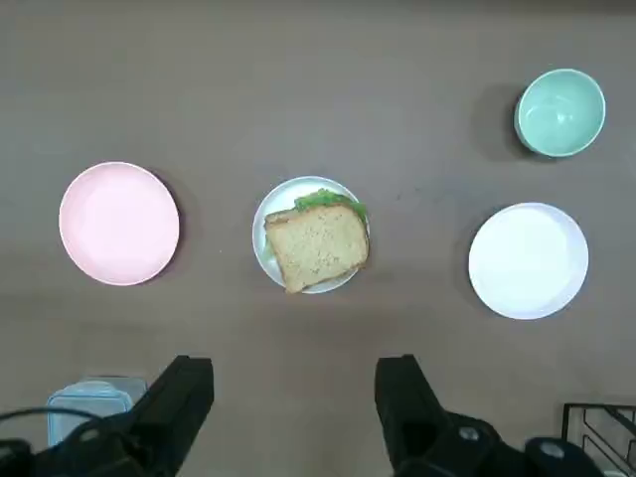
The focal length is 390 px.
[request] For someone looking through this camera's viewfinder, is the small white plate seen at (529, 258) on their right or left?
A: right
B: left
[reply] A: right
[request] A crop window starts centred on the image; to bring it closer to the small white plate seen at (529, 258), should it slide right or left?
A: left
B: right
[reply] B: right
